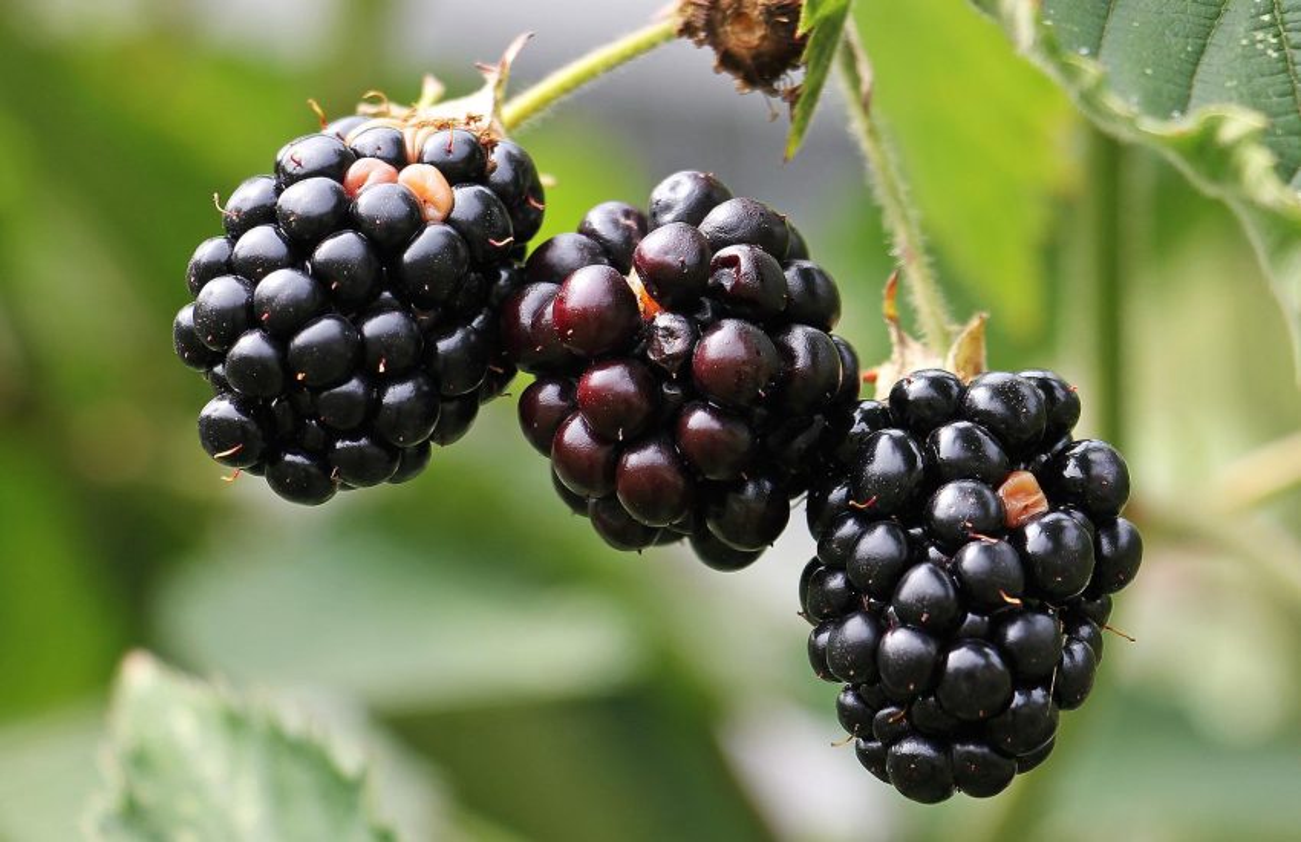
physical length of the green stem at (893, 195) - 2.0 centimeters
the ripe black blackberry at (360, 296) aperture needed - 1.8 centimeters
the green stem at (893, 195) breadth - 0.2 centimeters
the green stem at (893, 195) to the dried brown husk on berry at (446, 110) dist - 2.6 centimeters
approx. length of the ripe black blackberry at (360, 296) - 2.6 centimeters
